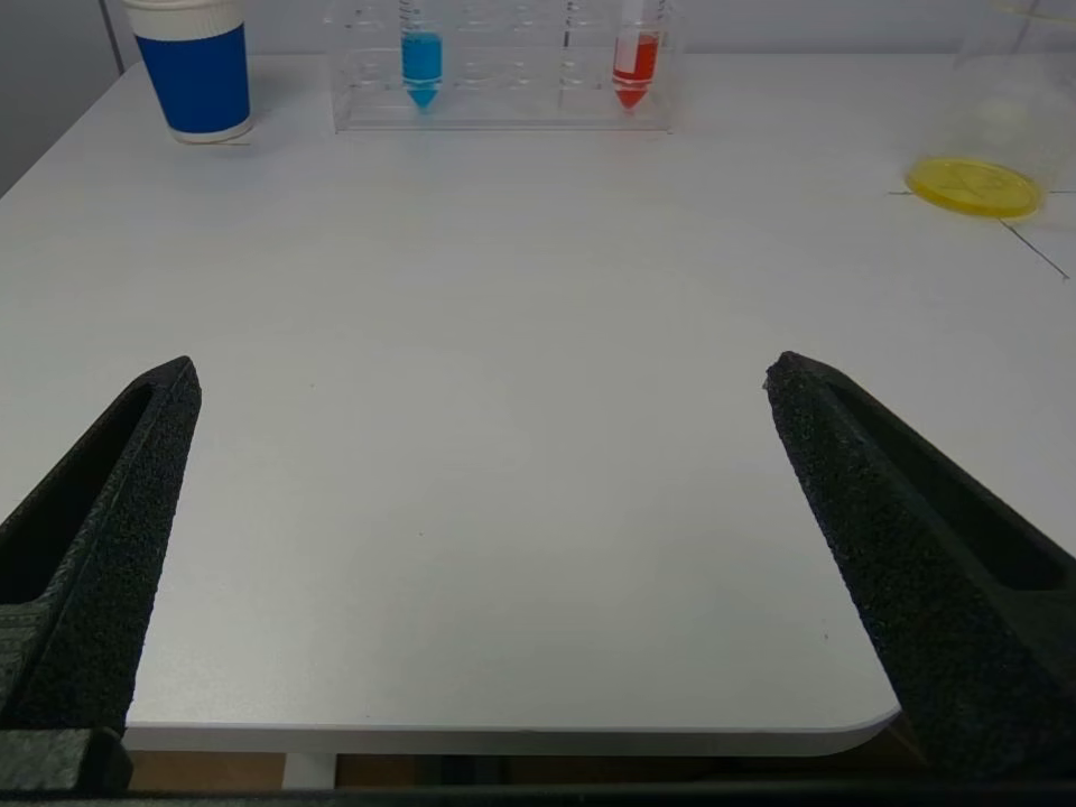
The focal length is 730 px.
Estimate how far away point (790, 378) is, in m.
0.113
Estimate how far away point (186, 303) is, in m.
0.367
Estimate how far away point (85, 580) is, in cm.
7.9
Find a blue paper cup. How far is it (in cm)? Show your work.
Location: (205, 85)
Endpoints: (150, 72), (246, 65)
Apparent size = sqrt((246 - 150)**2 + (72 - 65)**2) = 96 px
Actual size ~ 6.3 cm
Depth = focal length * actual size / apparent size = 730 * 6.3 / 96 = 47.9 cm
